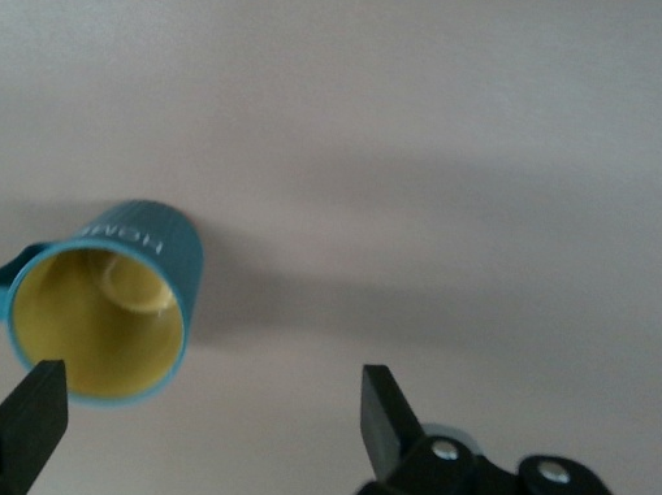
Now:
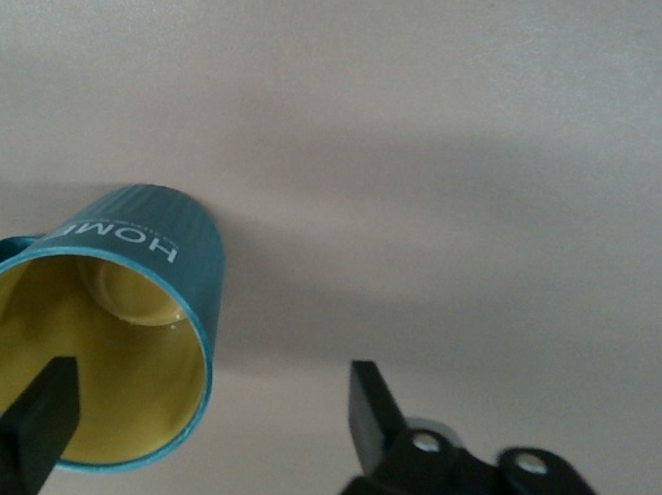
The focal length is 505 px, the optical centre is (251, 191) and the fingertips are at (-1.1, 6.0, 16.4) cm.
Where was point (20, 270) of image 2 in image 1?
[51, 260]
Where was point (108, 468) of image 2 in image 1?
[112, 401]
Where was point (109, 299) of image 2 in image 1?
[113, 289]
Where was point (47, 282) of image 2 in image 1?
[68, 273]
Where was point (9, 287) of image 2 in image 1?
[44, 274]
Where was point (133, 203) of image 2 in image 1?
[131, 212]
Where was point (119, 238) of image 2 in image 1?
[121, 237]
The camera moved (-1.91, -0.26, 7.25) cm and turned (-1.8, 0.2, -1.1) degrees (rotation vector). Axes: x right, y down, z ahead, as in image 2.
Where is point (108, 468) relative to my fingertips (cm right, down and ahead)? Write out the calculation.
Match in image 1: (112, 401)
Lens distortion: small
With the camera's turn undone = (112, 401) rotated by (1.8, -0.2, 1.1) degrees = (108, 380)
Disparity in y = 380 - 468 = -88 px
Pixels from centre = 380 - 191 = 189 px
Depth = (focal length * move down - pixels from centre * move ahead) / disparity = (505 * (-0.26) - 189 * 7.25) / (-88) = (-131.3 - 1370.25) / (-88) = -1501.55 / (-88) = 17.1 cm
Right of the camera = (x - centre x) * depth / focal length = (108 - 251) * 17.1 / 505 = -4.8 cm
Down from the camera = (y - centre y) * depth / focal length = (468 - 191) * 17.1 / 505 = 9.4 cm
Offset = (right, down, depth) - fingertips = (-4.8, 9.4, 17.1) - (-1.1, 6.0, 16.4) = (-3.7, 3.4, 0.7) cm
Between the fingers? no
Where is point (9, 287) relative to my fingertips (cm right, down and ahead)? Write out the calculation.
Match in image 1: (44, 274)
Lens distortion: small
With the camera's turn undone = (44, 274) rotated by (1.8, -0.2, 1.1) degrees = (41, 254)
Disparity in y = 254 - 287 = -33 px
Pixels from centre = 254 - 191 = 63 px
Depth = (focal length * move down - pixels from centre * move ahead) / disparity = (505 * (-0.26) - 63 * 7.25) / (-33) = (-131.3 - 456.75) / (-33) = -588.05 / (-33) = 17.8 cm
Right of the camera = (x - centre x) * depth / focal length = (9 - 251) * 17.8 / 505 = -8.5 cm
Down from the camera = (y - centre y) * depth / focal length = (287 - 191) * 17.8 / 505 = 3.4 cm
Offset = (right, down, depth) - fingertips = (-8.5, 3.4, 17.8) - (-1.1, 6.0, 16.4) = (-7.4, -2.6, 1.4) cm
Between the fingers? no
